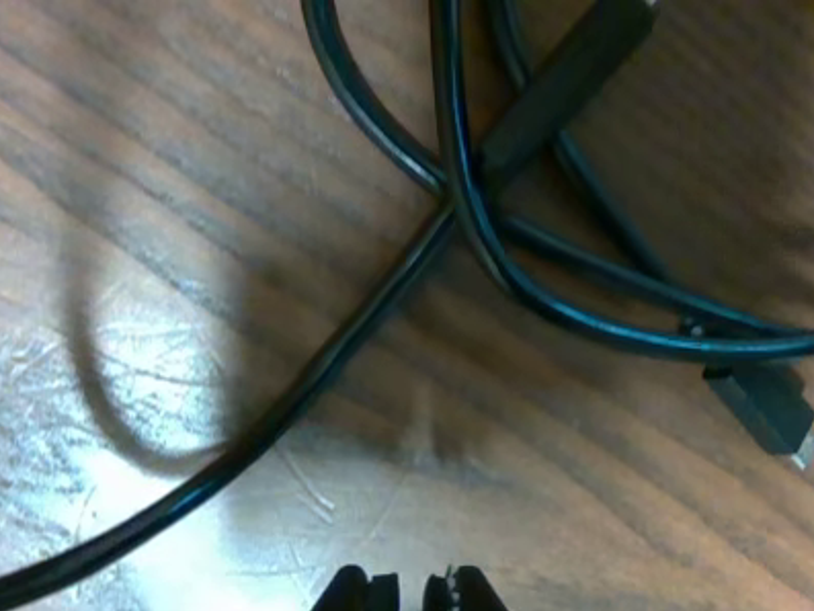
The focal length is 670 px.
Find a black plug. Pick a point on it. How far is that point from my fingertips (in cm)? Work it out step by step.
Where the fingertips would meet: pixel (403, 605), depth: about 9.5 cm
Black plug: pixel (759, 388), depth: about 11.8 cm
Ahead = object depth - fingertip depth = 11.8 - 9.5 = 2.3 cm
Right of the fingertips: about 6.3 cm
Down from the fingertips: about -3.0 cm
Straight-line distance = sqrt(ahead^2 + right^2 + down^2) = sqrt(2.3^2 + 6.3^2 + (-3.0)^2) = 7.3 cm
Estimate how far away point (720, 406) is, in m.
0.12
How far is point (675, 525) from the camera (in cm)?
12.9
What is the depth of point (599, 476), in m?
0.12
